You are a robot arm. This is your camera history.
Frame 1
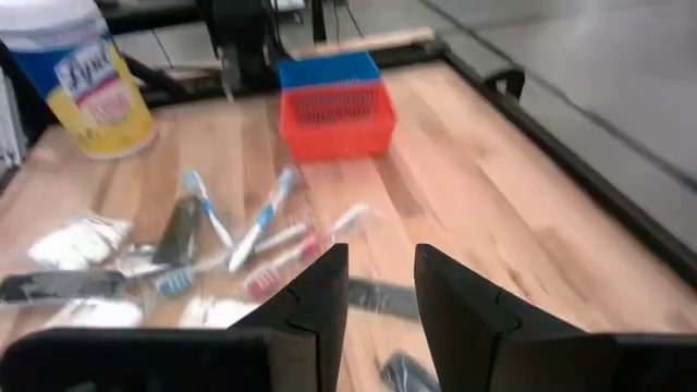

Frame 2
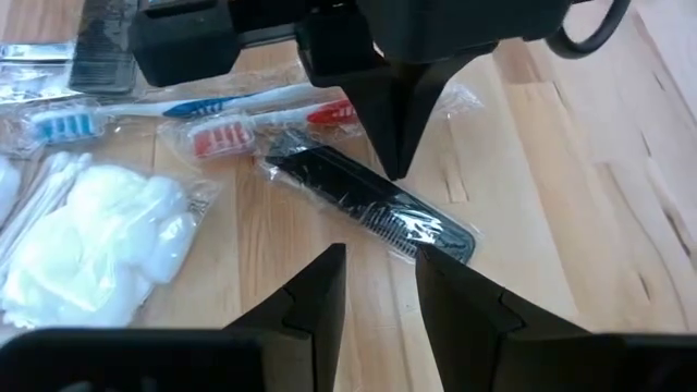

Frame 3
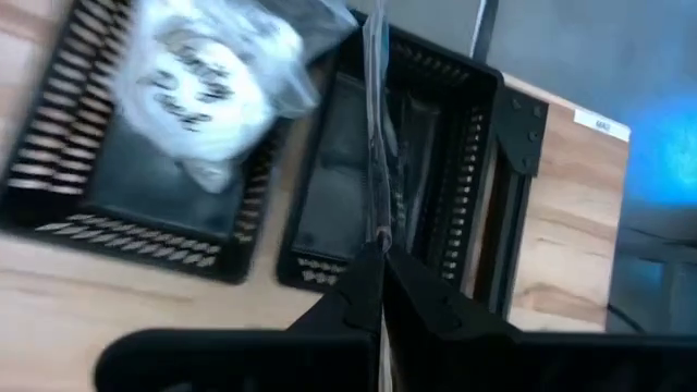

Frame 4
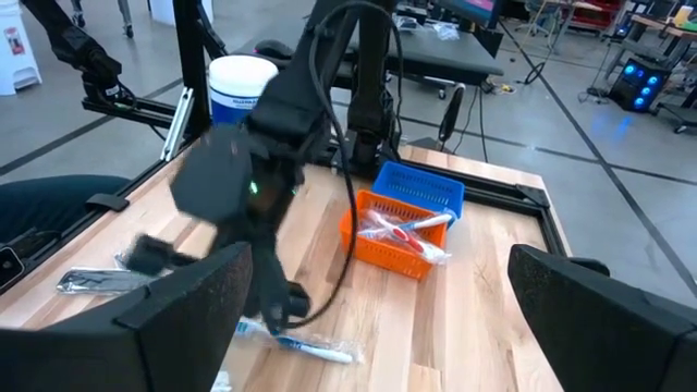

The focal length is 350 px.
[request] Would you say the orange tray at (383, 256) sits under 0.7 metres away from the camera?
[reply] yes
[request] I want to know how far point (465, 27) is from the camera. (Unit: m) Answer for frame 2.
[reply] 0.079 metres, roughly.
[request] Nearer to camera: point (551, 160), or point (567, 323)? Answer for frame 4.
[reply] Point (567, 323), by the look of it.
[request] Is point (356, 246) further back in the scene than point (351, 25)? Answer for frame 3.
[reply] yes
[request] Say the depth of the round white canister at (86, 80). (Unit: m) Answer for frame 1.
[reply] 0.445 metres, roughly.
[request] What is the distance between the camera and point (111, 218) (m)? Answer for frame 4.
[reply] I'd say 0.543 metres.
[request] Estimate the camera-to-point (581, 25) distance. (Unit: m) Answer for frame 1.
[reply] Roughly 3.126 metres.
